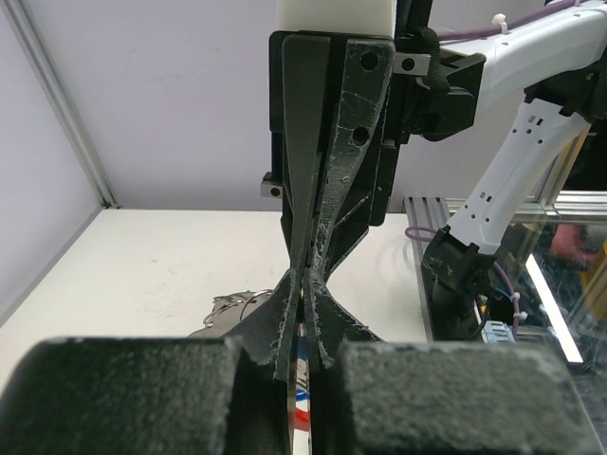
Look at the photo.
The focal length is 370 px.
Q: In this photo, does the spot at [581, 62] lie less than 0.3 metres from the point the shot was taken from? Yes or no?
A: No.
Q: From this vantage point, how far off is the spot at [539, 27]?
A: 0.333 metres.
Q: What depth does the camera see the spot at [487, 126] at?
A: 0.713 metres.
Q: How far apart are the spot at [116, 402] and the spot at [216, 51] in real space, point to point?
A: 0.728 metres.
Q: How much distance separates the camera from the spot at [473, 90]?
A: 0.301 metres.
